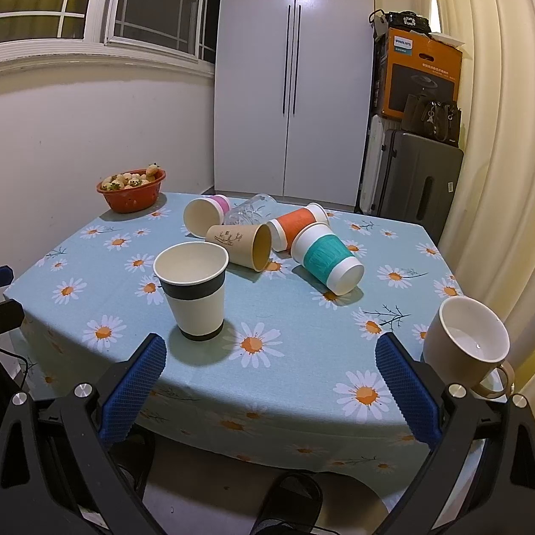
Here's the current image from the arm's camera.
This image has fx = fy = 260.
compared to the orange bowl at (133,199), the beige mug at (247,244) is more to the right in this shot.
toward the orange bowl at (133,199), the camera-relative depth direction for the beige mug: farther
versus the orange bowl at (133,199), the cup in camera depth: closer
